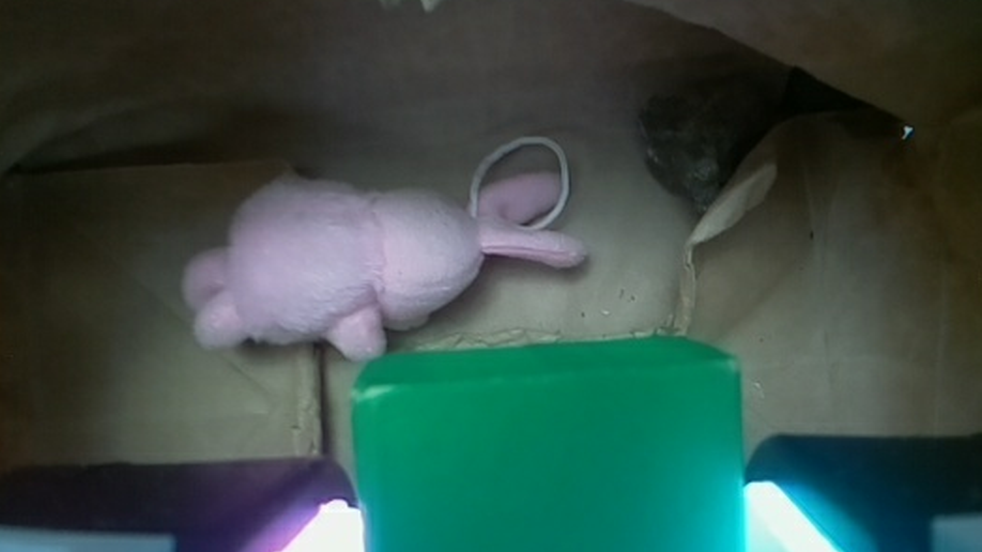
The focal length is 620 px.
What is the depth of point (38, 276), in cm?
19.1
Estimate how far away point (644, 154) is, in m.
0.21
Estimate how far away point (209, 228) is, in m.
0.20
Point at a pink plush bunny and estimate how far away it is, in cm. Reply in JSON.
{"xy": [338, 261], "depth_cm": 16.6}
